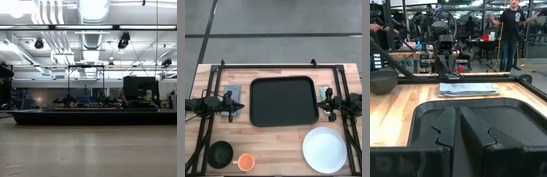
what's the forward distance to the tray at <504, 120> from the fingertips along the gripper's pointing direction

29.7 cm

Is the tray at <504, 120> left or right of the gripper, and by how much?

Right: 16.1 cm

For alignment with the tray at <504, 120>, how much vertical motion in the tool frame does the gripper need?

Down: 18.8 cm

